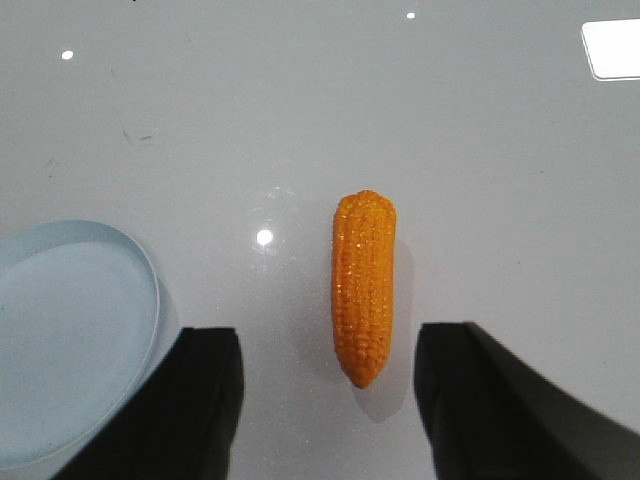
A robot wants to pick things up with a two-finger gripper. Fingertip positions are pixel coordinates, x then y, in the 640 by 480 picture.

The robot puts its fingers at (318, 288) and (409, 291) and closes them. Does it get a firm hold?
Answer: Yes

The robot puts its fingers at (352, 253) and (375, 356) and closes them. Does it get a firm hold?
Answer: No

